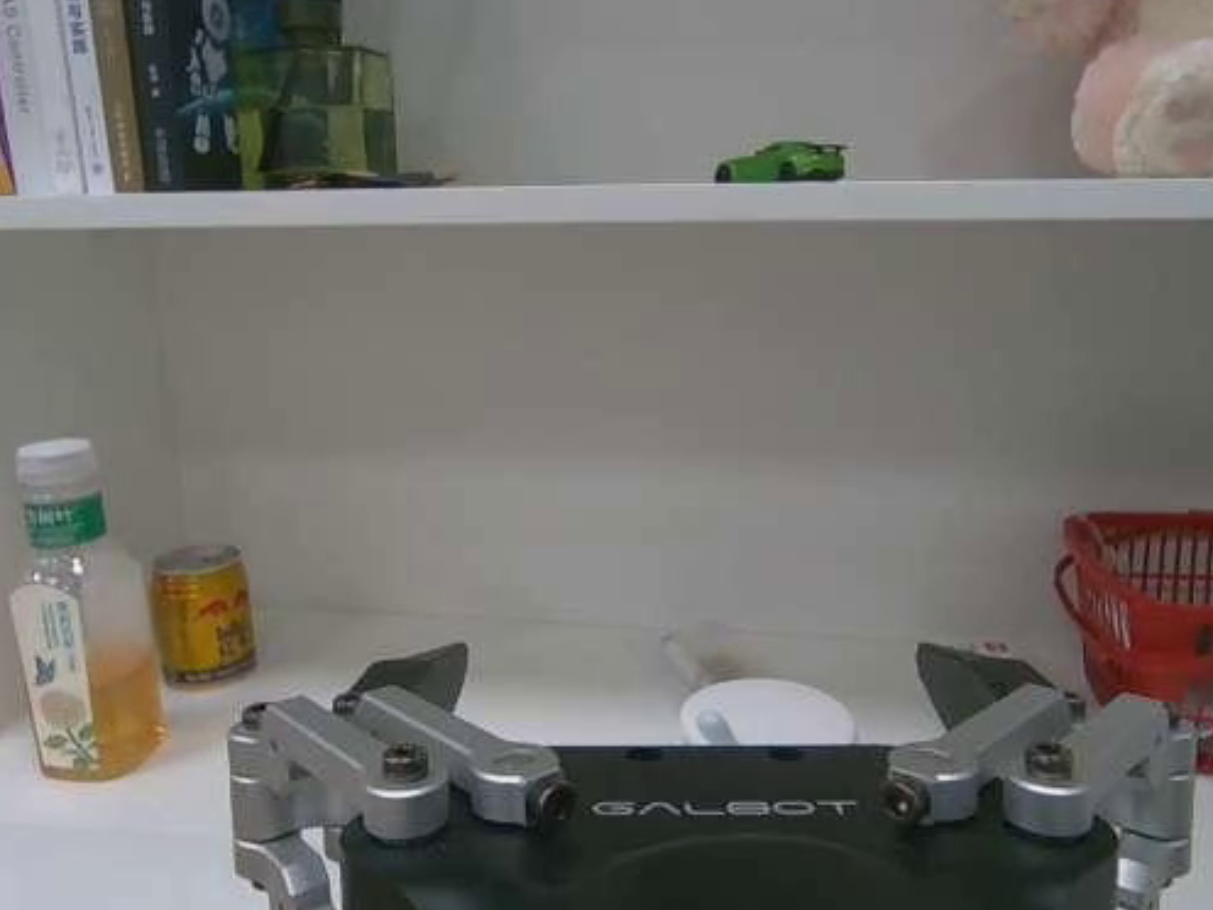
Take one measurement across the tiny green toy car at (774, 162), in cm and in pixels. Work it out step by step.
Actual size ~ 7.3 cm
Edges: (722, 162), (844, 162)
Size in pixels = 844 - 722 = 122 px
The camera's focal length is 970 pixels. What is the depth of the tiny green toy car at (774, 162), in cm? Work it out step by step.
Distance = focal length * actual size / size in pixels = 970 * 7.3 / 122 = 58.0 cm
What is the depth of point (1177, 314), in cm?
67.5
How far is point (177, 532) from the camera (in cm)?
82.5
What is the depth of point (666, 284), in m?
0.72
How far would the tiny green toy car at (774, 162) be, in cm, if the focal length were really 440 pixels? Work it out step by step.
Distance = focal length * actual size / size in pixels = 440 * 7.3 / 122 = 26.3 cm
